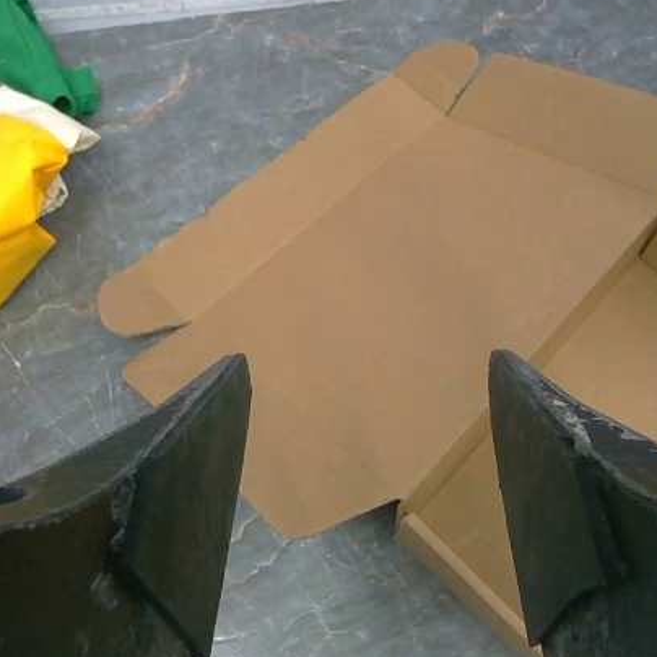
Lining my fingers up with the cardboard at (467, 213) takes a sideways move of 6.9 centimetres right.
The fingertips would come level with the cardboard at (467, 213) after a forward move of 22.7 centimetres.
